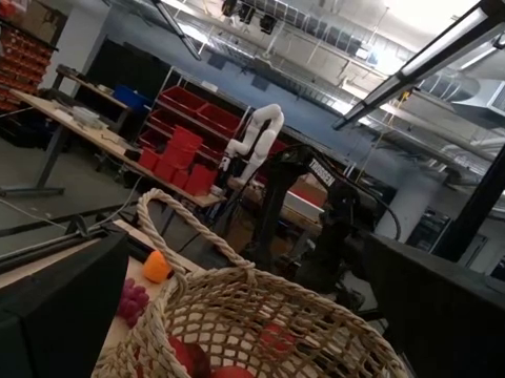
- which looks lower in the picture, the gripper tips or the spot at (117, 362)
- The spot at (117, 362).
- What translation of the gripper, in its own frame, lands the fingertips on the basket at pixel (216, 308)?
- 1.7 cm left, 24.4 cm down, 27.8 cm forward.
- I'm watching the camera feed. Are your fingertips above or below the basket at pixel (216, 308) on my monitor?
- Above.
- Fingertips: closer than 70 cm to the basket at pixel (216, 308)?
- Yes.
